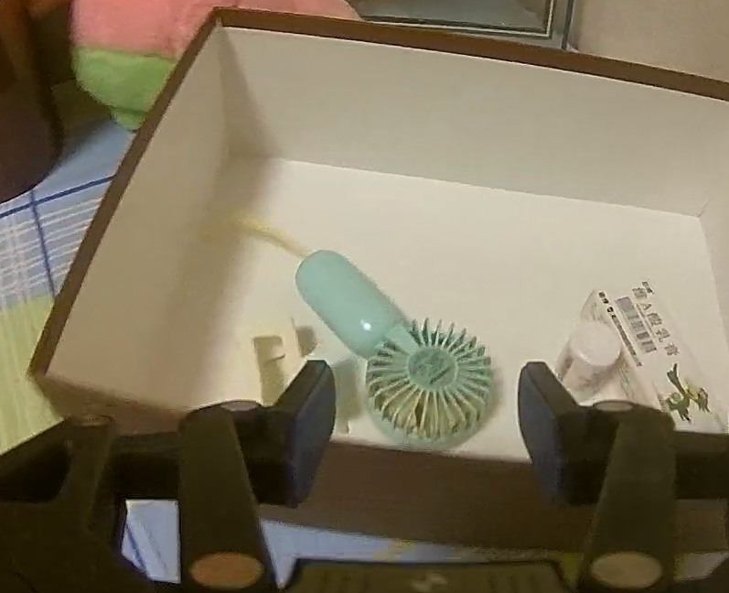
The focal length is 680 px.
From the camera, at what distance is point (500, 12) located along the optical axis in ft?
1.67

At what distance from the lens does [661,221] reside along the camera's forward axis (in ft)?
1.44

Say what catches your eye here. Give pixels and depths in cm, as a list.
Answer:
- long white medicine carton [658,354]: 34.7 cm
- teal handheld fan [424,377]: 32.7 cm
- small white bottle [589,350]: 32.5 cm
- cream plastic rack [269,359]: 33.7 cm

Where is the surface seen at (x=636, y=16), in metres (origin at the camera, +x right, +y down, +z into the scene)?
(0.218, -0.223, 0.486)

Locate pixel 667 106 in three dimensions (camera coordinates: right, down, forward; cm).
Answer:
(18.0, -11.1, 36.8)

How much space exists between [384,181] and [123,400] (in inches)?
10.56

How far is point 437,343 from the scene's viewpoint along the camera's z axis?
33.9cm

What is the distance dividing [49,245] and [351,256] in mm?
193

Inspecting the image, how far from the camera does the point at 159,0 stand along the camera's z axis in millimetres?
365

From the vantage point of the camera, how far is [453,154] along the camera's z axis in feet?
1.40

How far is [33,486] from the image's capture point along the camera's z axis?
83mm

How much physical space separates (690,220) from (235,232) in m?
0.31

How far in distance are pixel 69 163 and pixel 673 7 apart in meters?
0.46

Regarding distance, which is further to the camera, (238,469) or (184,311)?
(184,311)

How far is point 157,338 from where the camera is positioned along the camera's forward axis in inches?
13.52

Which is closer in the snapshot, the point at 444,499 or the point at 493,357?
the point at 444,499

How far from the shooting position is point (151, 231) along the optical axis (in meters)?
0.33

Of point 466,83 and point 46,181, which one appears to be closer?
point 466,83
